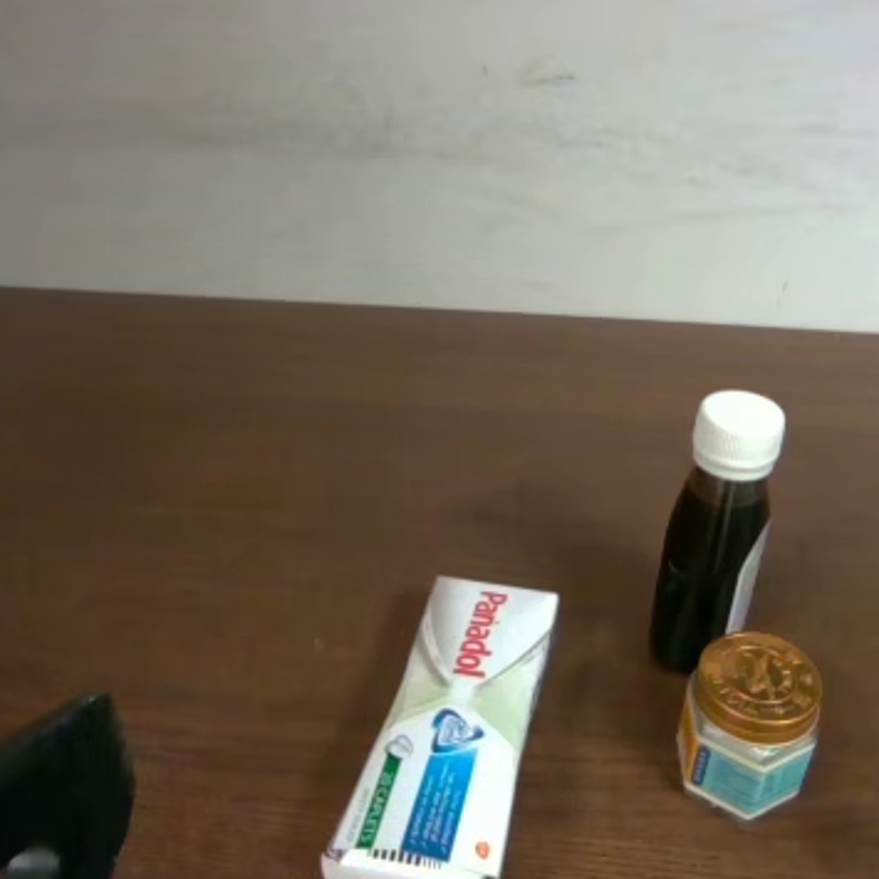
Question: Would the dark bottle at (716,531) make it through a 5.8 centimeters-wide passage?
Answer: yes

